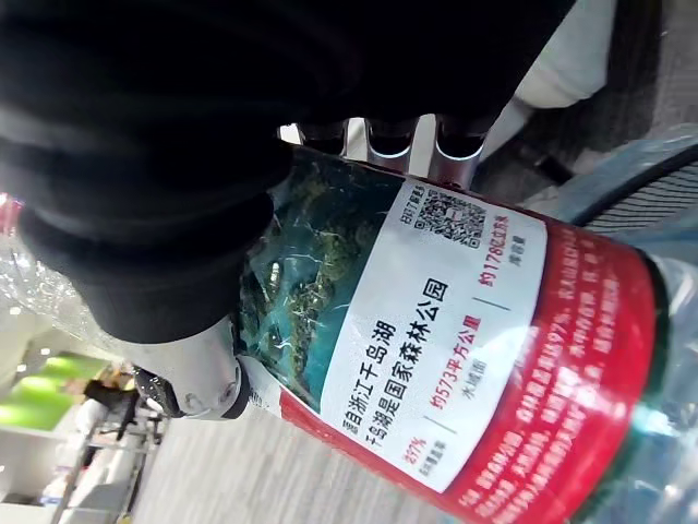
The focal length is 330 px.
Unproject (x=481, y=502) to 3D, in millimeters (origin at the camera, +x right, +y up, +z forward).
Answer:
(31, -51, 73)

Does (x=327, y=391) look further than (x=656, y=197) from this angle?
No

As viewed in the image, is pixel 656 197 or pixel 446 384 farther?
pixel 656 197

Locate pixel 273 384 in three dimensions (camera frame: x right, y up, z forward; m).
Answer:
(-0.018, -0.029, 0.087)

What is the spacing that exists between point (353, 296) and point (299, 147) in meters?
0.048

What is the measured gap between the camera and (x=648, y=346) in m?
0.065

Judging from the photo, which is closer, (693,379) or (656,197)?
(693,379)

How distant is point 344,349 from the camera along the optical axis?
0.075m

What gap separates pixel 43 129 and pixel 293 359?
62 millimetres

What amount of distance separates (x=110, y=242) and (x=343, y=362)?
0.050 metres

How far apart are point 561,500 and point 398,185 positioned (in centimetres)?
7.8

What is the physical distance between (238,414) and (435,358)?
5.8 cm

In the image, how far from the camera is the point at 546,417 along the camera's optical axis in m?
0.065

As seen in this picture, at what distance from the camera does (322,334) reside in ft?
0.252

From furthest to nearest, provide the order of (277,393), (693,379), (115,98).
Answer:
1. (277,393)
2. (693,379)
3. (115,98)

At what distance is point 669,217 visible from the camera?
0.088 meters

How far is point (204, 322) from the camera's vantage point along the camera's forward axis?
70 mm

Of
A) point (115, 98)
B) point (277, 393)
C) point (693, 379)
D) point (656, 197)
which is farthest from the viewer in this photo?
point (656, 197)

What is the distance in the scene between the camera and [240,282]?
0.078 meters

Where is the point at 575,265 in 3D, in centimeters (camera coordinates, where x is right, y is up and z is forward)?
(5.1, 0.2, 7.2)

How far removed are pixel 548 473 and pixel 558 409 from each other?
0.048ft

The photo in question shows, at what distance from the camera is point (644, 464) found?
6.2cm

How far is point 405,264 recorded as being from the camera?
0.074 m
